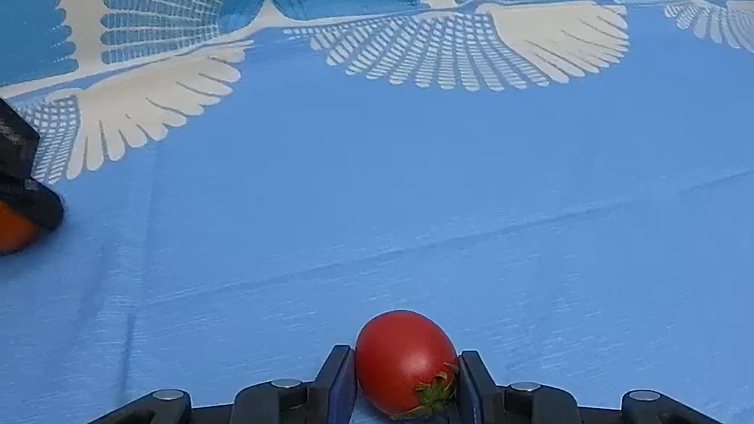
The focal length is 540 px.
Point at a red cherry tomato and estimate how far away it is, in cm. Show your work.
Location: (403, 360)
Edge pixels: (406, 311), (406, 420)
Span in pixels = 420 - 311 = 109 px
Real span ≈ 2.8 cm
Distance = focal length × real span / span in pixels = 540 × 2.8 / 109 = 13.9 cm
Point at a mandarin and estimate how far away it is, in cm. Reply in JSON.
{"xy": [3, 228], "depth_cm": 19.9}
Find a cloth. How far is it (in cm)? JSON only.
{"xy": [556, 218], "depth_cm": 22.2}
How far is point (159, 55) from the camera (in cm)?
36.9
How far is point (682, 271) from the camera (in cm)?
19.6
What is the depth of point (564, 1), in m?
0.454
